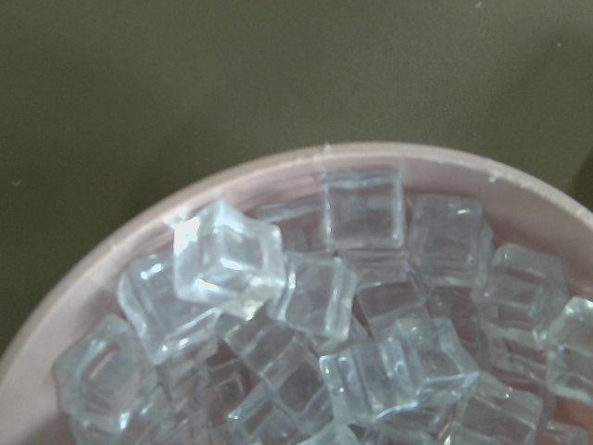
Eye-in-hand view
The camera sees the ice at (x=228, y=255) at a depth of 0.116 meters.
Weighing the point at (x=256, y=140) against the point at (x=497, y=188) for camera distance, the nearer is the point at (x=497, y=188).
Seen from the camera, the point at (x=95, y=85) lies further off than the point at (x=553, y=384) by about 0.050 meters.
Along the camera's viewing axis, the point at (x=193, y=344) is 0.136 meters out.
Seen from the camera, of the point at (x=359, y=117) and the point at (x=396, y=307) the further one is the point at (x=359, y=117).
